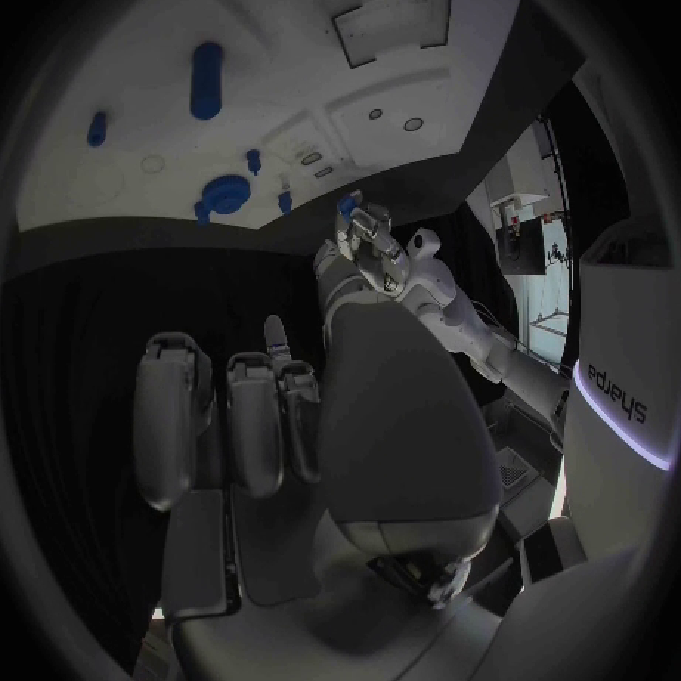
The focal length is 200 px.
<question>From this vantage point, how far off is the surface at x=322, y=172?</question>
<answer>I'd estimate 22.7 centimeters.</answer>
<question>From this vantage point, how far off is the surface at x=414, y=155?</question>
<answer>I'd estimate 22.9 centimeters.</answer>
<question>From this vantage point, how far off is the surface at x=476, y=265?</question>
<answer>I'd estimate 116.8 centimeters.</answer>
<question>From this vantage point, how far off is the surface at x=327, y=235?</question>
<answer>I'd estimate 59.3 centimeters.</answer>
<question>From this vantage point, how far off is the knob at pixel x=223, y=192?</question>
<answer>I'd estimate 18.4 centimeters.</answer>
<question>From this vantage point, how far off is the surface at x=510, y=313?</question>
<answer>I'd estimate 122.6 centimeters.</answer>
